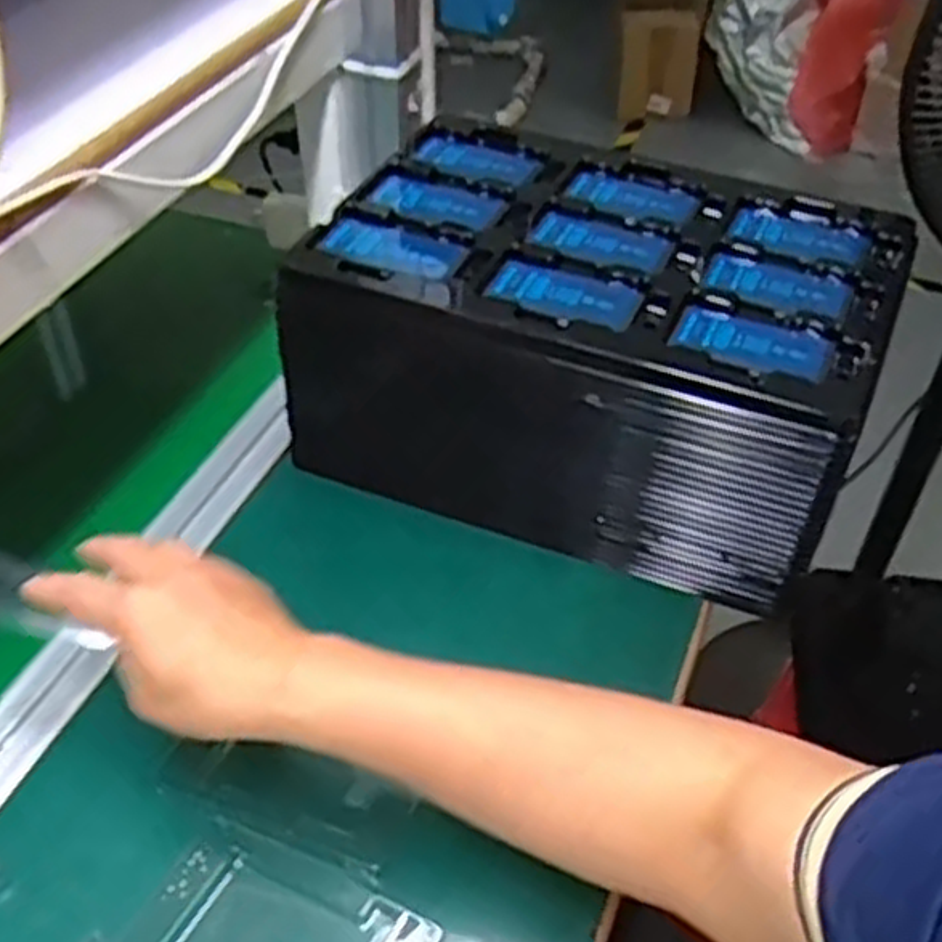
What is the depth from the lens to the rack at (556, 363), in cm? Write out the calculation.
Edge pixels: (288, 250), (864, 424)
Physical span across the view ≈ 38.0 cm
Span in the image = √((864 - 288)² + (424 - 250)²) = 602 px
Focal length ≈ 1060 px
Depth = focal length · physical span / span in the image = 1060 · 38.0 / 602 = 66.9 cm
